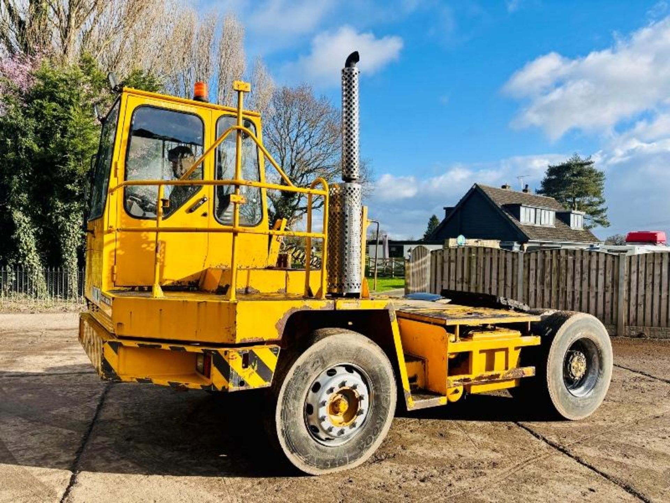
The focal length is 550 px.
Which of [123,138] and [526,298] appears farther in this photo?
[526,298]

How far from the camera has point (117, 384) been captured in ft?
22.6

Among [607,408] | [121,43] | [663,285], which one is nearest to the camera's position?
[607,408]

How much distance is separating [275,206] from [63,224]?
38.3ft

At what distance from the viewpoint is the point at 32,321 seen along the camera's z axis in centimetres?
1272

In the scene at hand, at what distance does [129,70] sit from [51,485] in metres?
20.2

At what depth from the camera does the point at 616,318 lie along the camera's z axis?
1158cm

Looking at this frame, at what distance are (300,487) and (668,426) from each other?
12.6ft

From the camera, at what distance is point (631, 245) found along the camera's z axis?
18.0 metres

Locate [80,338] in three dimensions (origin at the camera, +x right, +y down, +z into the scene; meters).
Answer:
(-2.55, 0.87, 5.47)

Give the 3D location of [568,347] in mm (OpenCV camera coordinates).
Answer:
(2420, 988, 5660)

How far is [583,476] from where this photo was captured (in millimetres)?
4156

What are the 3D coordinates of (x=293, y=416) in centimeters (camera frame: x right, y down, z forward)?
(-29, 117, 389)

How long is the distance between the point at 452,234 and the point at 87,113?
97.3ft

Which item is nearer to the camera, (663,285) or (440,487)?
(440,487)

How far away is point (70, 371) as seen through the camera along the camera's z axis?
764 cm

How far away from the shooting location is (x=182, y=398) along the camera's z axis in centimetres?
629

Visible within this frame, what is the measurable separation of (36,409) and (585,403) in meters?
5.75

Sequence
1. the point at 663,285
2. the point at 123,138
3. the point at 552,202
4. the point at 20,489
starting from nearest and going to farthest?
the point at 20,489 → the point at 123,138 → the point at 663,285 → the point at 552,202

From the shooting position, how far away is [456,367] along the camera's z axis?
504 centimetres

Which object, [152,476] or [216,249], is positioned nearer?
[152,476]

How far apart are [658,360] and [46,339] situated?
10.8 m

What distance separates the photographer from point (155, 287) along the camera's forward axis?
405 centimetres
